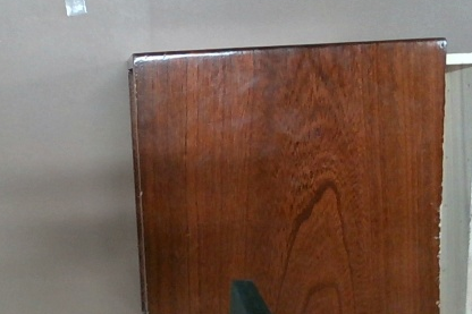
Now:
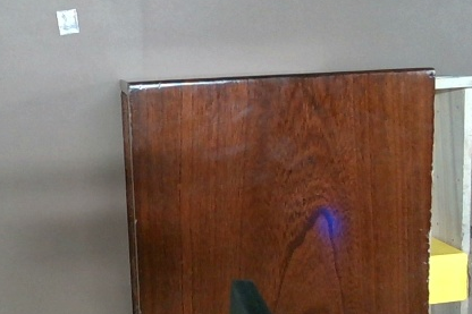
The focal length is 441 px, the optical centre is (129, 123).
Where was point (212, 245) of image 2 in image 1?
[218, 218]
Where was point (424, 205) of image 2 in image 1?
[435, 178]
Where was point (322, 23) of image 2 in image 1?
[332, 2]
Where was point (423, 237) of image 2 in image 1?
[434, 211]
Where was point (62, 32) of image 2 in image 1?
[70, 13]
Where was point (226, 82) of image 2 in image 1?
[232, 53]
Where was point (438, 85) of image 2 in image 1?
[450, 60]
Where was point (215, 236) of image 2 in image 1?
[221, 208]
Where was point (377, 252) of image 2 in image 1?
[386, 225]
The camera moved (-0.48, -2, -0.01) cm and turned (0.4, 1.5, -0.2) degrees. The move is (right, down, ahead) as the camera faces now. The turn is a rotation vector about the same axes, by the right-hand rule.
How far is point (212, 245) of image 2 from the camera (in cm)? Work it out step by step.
Same point in image 1: (218, 218)
Lens distortion: small
Without the rotation = (218, 218) rotated by (-0.4, -1.5, 0.2) degrees = (206, 221)
Disparity in y = 221 - 245 = -24 px
Pixels from centre = 221 - 123 = 98 px
Depth = (focal length × move down - pixels from centre × move ahead) / disparity = (441 × (-2) - 98 × (-0.01)) / (-24) = (-882 - (-0.98)) / (-24) = -881.02 / (-24) = 36.7 cm
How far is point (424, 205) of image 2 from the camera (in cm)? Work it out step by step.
Same point in image 1: (435, 178)
Lens distortion: small
Without the rotation = (435, 178) rotated by (-0.4, -1.5, 0.2) degrees = (418, 181)
Disparity in y = 181 - 205 = -24 px
Pixels from centre = 181 - 123 = 58 px
Depth = (focal length × move down - pixels from centre × move ahead) / disparity = (441 × (-2) - 58 × (-0.01)) / (-24) = (-882 - (-0.58)) / (-24) = -881.42 / (-24) = 36.7 cm
